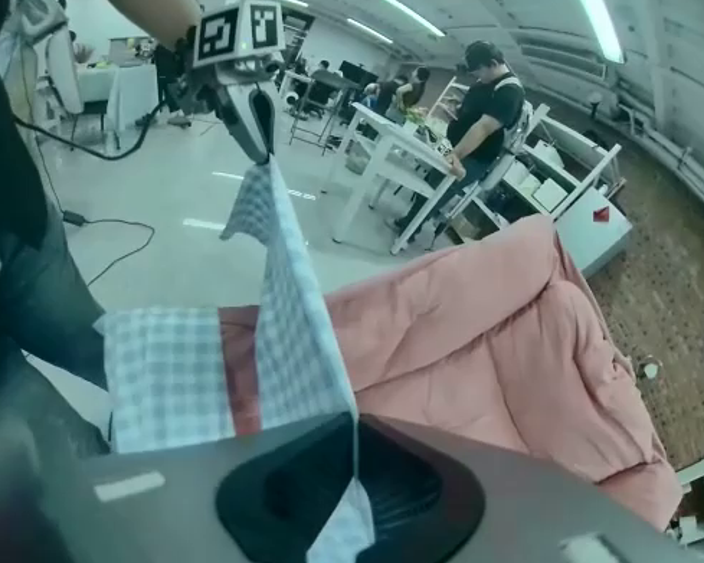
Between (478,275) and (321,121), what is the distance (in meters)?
5.270

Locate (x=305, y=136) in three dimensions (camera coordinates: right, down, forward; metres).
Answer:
(-0.695, -2.193, 2.972)

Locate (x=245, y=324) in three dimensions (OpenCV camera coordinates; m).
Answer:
(-0.126, 0.049, 0.238)

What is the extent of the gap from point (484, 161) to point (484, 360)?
5.233 feet

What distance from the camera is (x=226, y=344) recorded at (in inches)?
8.56

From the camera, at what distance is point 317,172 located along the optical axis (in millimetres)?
2214

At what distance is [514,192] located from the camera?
2.139 metres

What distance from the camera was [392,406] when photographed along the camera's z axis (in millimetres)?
363

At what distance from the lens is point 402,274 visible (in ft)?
1.044

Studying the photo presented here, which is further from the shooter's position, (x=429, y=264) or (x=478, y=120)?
(x=478, y=120)

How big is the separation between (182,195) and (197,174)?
31.0 cm

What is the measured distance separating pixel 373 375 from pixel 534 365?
0.282 metres

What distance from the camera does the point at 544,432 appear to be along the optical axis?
232 millimetres

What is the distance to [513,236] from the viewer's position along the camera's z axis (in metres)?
0.320

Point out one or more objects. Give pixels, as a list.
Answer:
- person (485, 102)
- fabric (282, 321)

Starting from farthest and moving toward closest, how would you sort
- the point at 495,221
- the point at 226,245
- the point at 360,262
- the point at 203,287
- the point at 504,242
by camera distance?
1. the point at 495,221
2. the point at 360,262
3. the point at 226,245
4. the point at 203,287
5. the point at 504,242

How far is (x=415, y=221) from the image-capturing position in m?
1.531

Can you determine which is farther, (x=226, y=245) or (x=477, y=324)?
(x=226, y=245)
